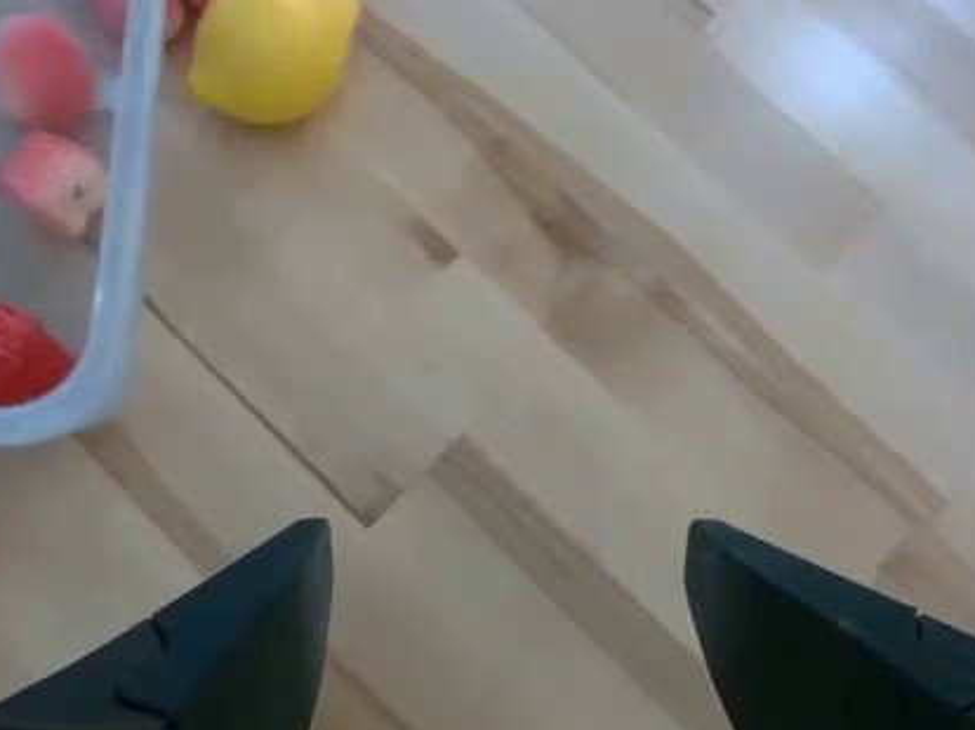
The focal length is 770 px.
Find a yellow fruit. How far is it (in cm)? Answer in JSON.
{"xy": [267, 55], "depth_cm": 23.5}
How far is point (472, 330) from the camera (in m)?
0.256
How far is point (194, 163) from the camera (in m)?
0.258
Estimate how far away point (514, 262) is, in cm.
26.3
